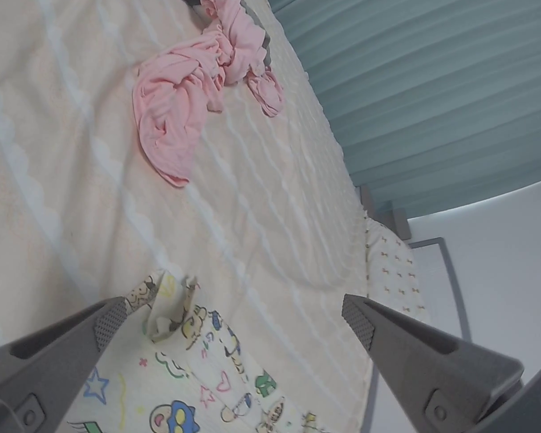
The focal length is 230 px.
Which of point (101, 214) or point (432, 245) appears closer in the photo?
point (101, 214)

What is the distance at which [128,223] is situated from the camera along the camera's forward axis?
0.180m

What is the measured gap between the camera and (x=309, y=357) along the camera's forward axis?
16.76 inches

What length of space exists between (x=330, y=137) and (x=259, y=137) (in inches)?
30.02

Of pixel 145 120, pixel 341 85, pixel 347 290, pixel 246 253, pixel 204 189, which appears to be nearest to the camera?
pixel 145 120

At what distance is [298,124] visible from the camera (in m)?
0.650

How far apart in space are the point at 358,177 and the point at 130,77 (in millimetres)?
1691

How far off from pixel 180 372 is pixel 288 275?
0.832 ft

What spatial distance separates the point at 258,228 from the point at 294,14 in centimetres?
138.1

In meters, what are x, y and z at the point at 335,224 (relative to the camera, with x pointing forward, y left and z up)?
(0.764, -0.216, -0.029)

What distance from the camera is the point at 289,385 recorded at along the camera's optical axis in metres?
0.349

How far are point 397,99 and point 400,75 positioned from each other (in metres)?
0.143

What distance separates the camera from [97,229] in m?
0.154

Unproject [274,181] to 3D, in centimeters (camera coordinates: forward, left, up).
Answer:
(44.0, -0.9, 6.7)

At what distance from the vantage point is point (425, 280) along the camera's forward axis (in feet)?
3.877

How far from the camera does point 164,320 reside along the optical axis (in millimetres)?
167

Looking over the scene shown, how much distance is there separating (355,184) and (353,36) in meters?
1.018

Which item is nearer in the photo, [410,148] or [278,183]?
[278,183]

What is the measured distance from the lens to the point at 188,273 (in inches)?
9.02

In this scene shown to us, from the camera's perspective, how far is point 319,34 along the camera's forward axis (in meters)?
1.095

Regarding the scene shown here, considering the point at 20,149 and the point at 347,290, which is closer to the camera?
the point at 20,149

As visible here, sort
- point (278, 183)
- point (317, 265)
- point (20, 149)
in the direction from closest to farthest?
1. point (20, 149)
2. point (278, 183)
3. point (317, 265)

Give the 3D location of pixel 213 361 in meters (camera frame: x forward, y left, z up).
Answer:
(0.200, 0.050, -0.140)
